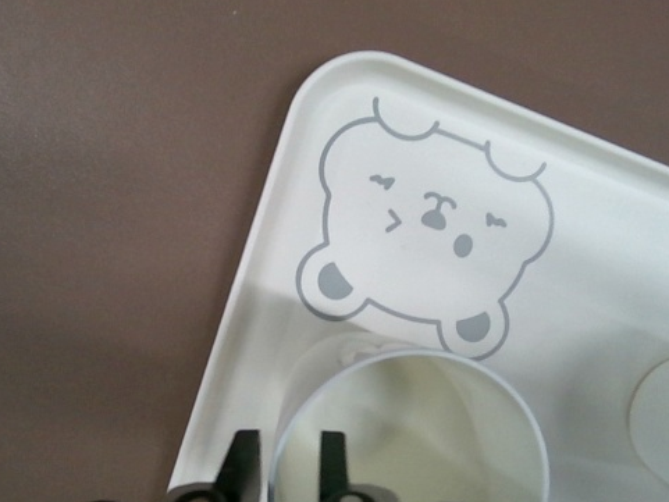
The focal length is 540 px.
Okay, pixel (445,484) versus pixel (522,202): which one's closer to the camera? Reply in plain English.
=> For pixel (445,484) versus pixel (522,202), closer to the camera is pixel (445,484).
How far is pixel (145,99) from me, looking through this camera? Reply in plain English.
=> From the lens, pixel (145,99) is about 20.4 cm away.
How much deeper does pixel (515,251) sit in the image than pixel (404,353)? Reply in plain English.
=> How much farther pixel (515,251) is than pixel (404,353) from the camera: 8.1 cm.
